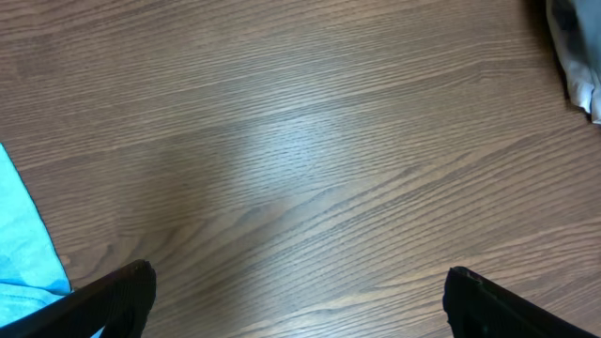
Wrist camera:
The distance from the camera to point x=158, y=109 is 30.7 centimeters.
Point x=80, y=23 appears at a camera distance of 29.6 centimeters.
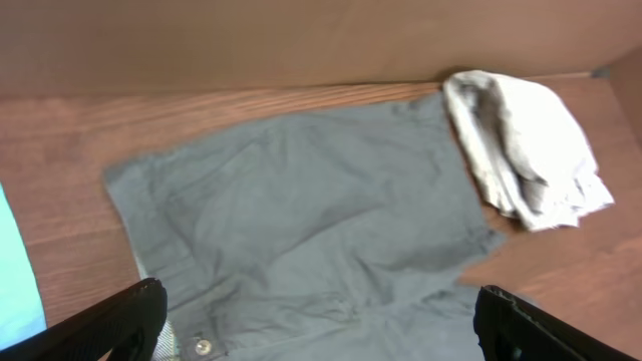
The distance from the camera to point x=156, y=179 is 39.1 centimeters.
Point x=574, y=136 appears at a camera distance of 60.8 centimeters.
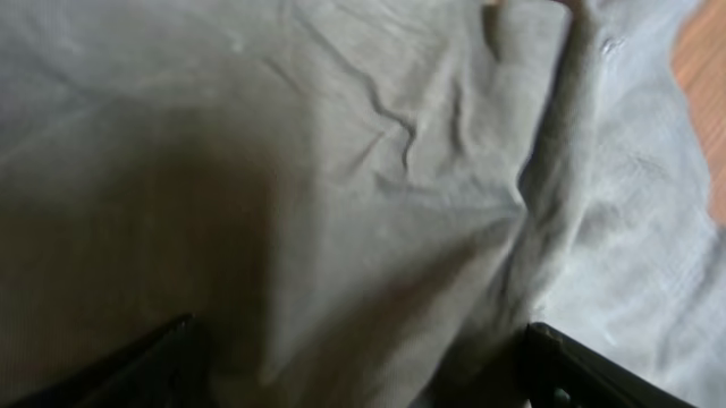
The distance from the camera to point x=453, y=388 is 11.2 centimeters.
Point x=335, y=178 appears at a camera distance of 10.2 centimeters.
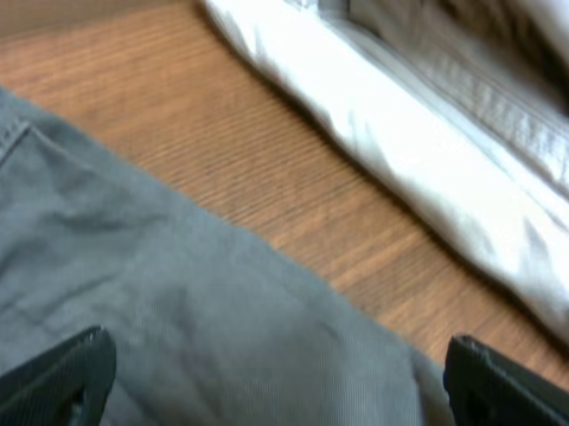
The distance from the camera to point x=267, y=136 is 15.7 centimeters.
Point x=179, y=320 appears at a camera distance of 11.3 centimeters.
